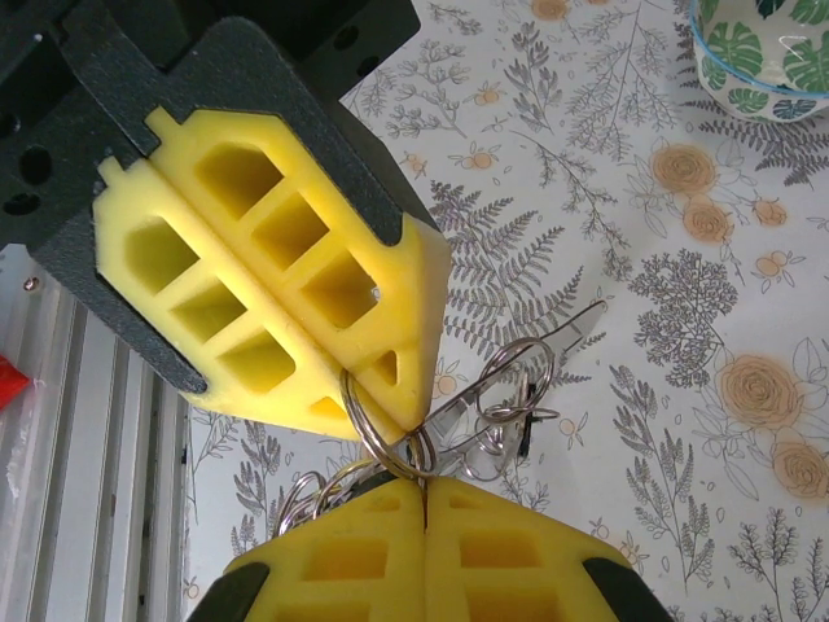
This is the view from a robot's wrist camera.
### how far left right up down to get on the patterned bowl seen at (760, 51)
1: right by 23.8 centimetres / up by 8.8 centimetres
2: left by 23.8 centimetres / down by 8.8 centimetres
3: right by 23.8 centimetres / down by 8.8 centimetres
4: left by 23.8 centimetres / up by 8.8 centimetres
1: right by 23.8 centimetres / up by 8.8 centimetres

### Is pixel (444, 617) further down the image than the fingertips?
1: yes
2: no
1: yes

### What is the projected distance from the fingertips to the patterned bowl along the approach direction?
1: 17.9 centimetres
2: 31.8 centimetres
2: 31.8 centimetres

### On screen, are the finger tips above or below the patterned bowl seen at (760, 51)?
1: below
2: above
1: below

